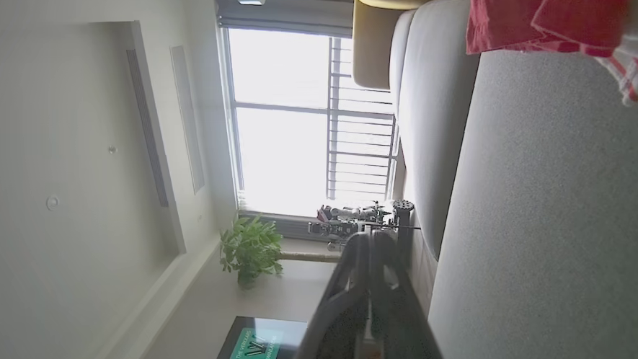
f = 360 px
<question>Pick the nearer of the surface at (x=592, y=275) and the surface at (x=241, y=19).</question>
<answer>The surface at (x=592, y=275) is the nearer one.</answer>
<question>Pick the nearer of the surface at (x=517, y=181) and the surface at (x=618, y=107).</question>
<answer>The surface at (x=618, y=107) is the nearer one.</answer>
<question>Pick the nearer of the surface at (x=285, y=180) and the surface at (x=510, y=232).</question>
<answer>The surface at (x=510, y=232) is the nearer one.</answer>
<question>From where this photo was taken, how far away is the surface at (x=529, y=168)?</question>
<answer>20.6 centimeters, roughly.</answer>
